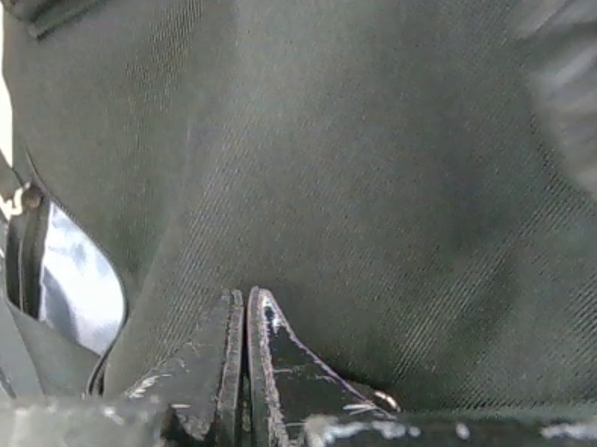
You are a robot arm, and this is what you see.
Depth reading at pixel [138, 431], in centimeters? Answer in a sentence.
That's 3 centimetres.
How far from the camera would you say pixel [307, 178] is, in centimeters? Tell me briefly.
Maybe 20 centimetres.
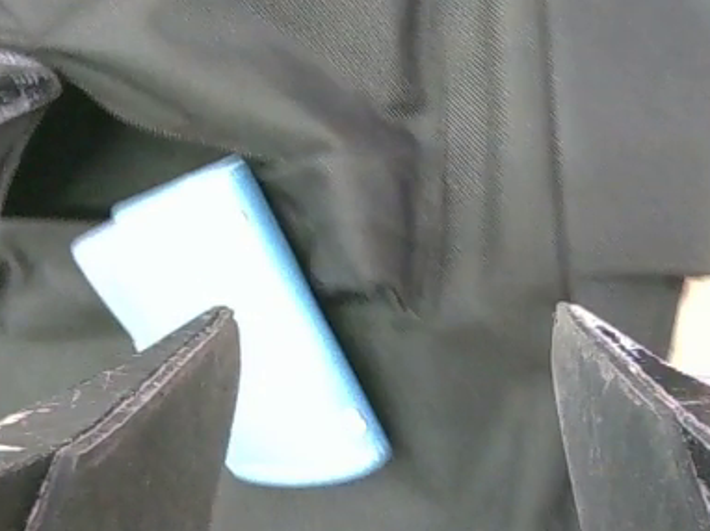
Depth reading at pixel [638, 229], in centimeters? Answer in a sentence.
That's 21 centimetres.
How far from the camera would you say pixel [473, 52] is, in centimeters? Tell me briefly.
Maybe 22 centimetres.
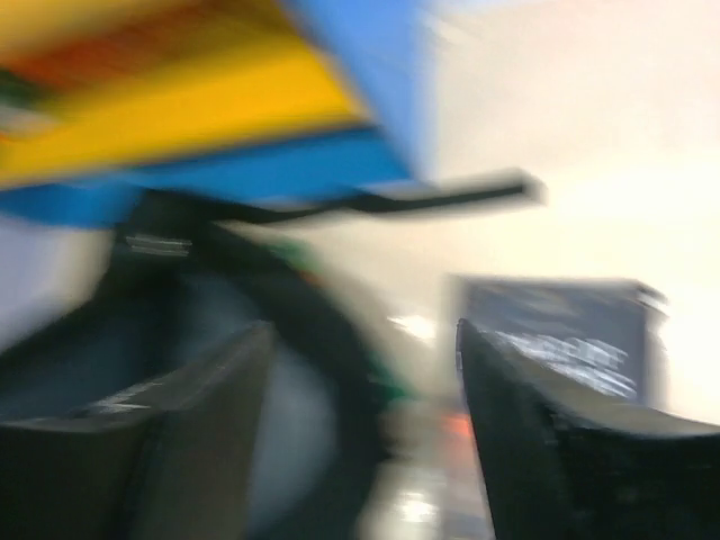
Depth reading at pixel [510, 32], in centimeters? Answer in a sentence.
That's 42 centimetres.
How far from the camera would you say pixel [654, 251] is, in centimeters? Tell me briefly.
Maybe 34 centimetres.
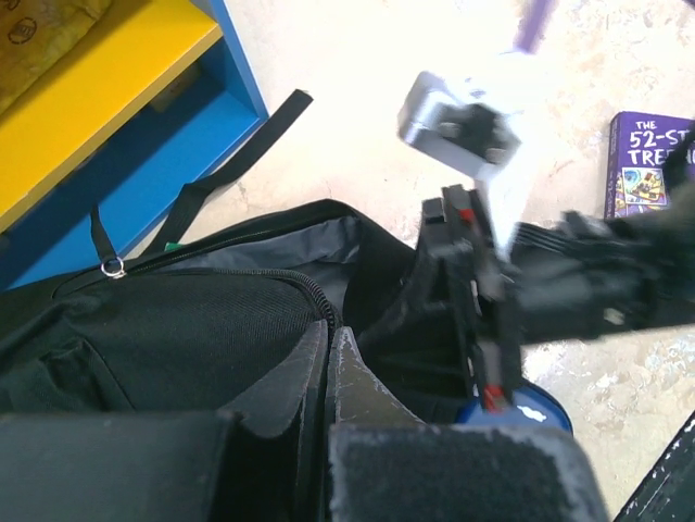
Depth reading at pixel [391, 94], in centimeters? Answer in a sentence.
That's 48 centimetres.
How far from the camera would you say pixel [393, 370] is, in centimeters? Tell me briefly.
Maybe 24 centimetres.
